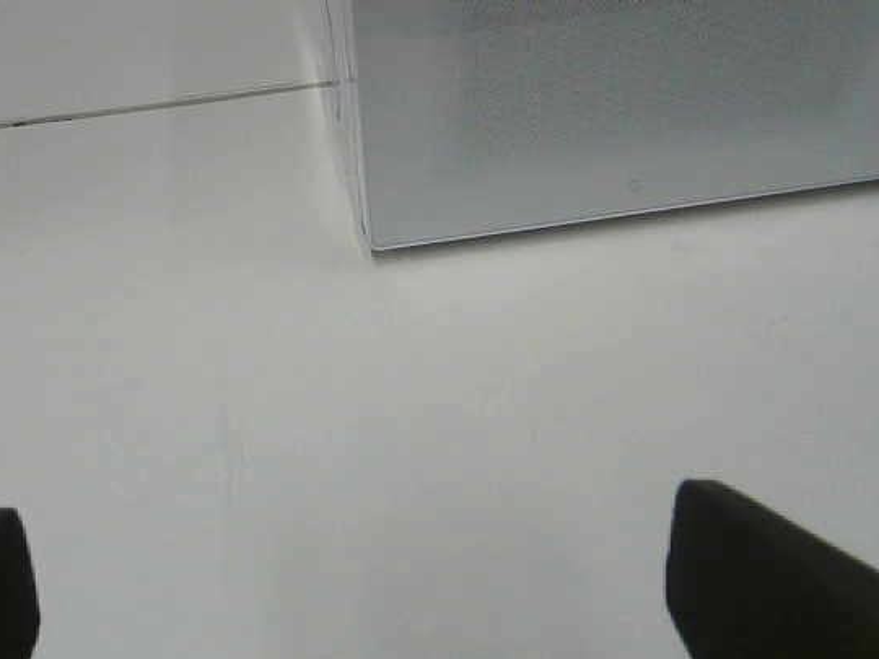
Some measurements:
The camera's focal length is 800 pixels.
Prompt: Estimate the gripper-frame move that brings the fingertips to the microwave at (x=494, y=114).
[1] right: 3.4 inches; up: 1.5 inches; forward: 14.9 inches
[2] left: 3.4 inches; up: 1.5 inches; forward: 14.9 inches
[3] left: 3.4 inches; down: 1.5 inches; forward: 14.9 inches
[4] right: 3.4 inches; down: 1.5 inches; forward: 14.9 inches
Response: [1]

